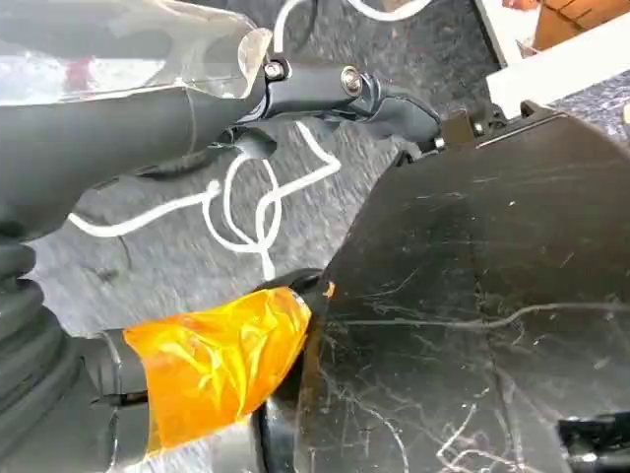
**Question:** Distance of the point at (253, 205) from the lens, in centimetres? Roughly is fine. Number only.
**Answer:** 81

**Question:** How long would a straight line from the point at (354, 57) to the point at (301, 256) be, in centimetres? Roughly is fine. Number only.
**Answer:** 36

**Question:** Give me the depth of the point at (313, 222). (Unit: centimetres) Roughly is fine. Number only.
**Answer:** 77

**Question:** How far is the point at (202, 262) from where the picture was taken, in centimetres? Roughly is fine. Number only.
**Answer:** 87

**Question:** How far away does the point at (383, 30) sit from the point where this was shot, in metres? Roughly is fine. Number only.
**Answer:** 0.70

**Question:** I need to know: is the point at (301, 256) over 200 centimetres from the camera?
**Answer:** No

